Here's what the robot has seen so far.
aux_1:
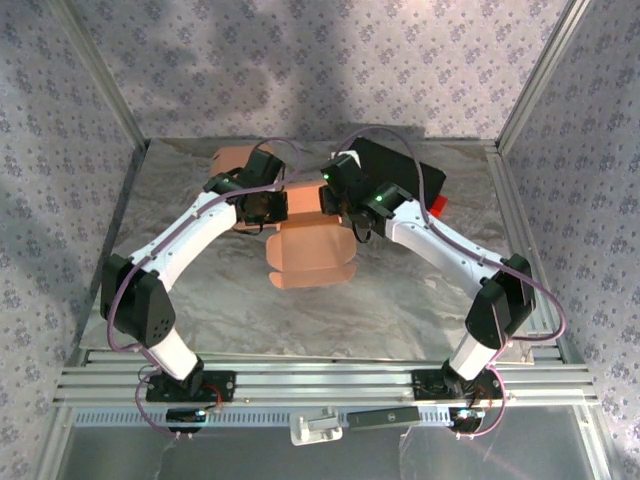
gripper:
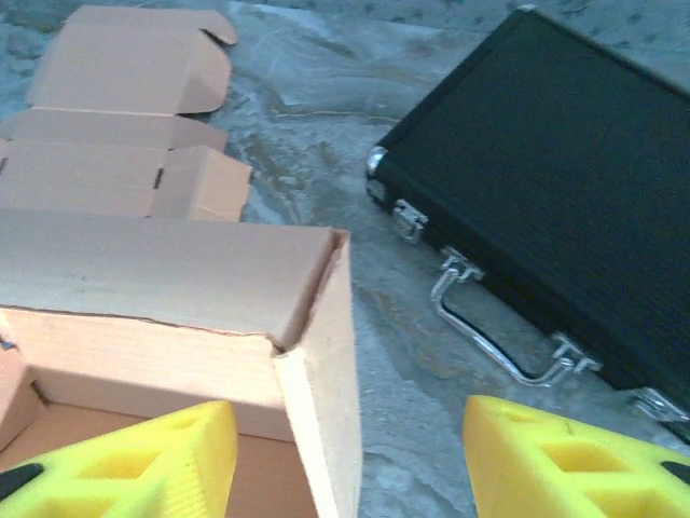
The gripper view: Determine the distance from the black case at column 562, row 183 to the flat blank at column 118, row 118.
approximately 37.5 centimetres
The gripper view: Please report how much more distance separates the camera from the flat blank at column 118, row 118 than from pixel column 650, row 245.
approximately 11.6 centimetres
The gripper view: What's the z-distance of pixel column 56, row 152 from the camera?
approximately 37.0 centimetres
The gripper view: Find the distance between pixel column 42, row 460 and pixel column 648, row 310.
approximately 29.5 centimetres
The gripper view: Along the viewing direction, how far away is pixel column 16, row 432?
approximately 17.2 centimetres
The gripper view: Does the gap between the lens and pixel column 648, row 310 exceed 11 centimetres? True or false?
true
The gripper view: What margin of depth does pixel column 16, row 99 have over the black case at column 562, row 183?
approximately 13.5 centimetres
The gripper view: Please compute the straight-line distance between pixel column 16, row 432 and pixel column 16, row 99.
approximately 39.1 centimetres
